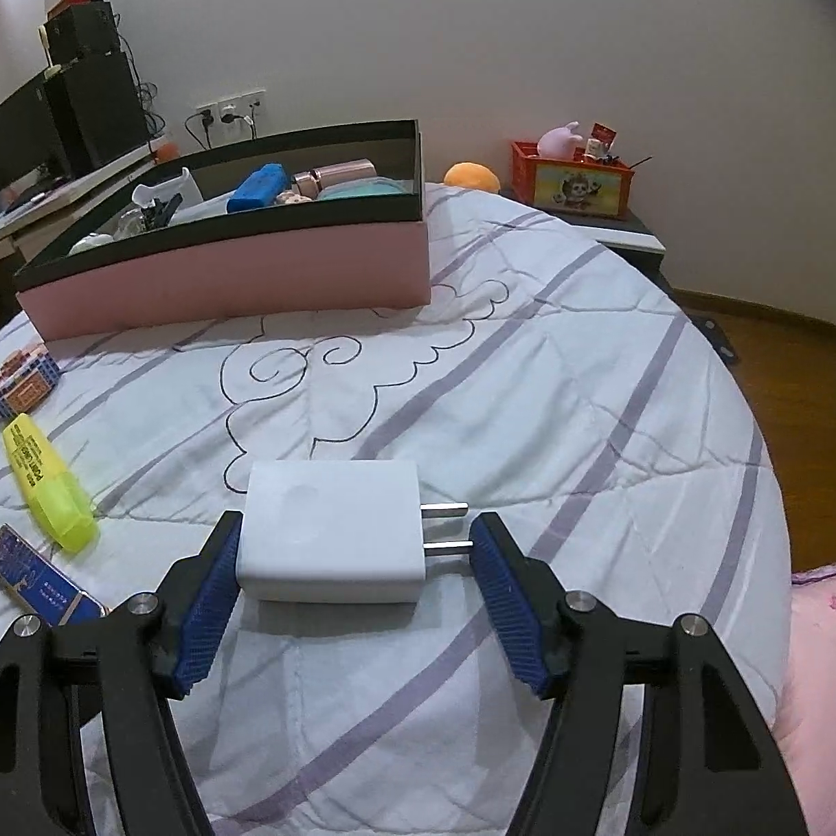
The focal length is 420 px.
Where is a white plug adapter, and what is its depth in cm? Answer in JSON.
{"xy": [332, 531], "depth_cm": 10.5}
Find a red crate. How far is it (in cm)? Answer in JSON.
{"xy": [573, 181], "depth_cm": 88.2}
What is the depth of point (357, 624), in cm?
10.5
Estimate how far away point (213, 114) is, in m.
1.04
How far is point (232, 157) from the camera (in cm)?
35.0
